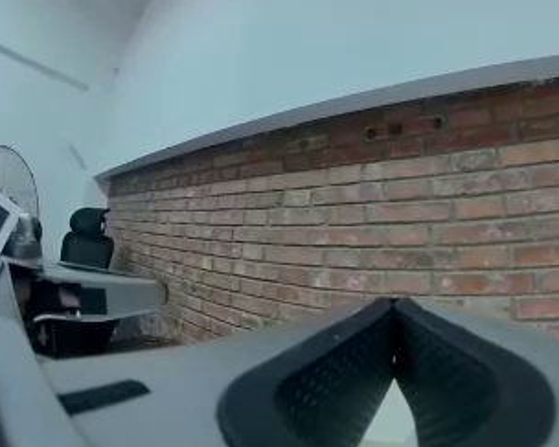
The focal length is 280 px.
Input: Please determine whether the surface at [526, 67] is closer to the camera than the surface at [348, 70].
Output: Yes
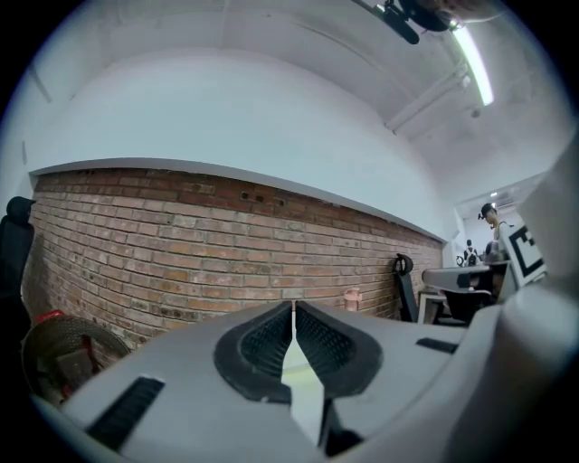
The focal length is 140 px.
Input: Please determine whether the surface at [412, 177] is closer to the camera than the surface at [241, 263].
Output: No
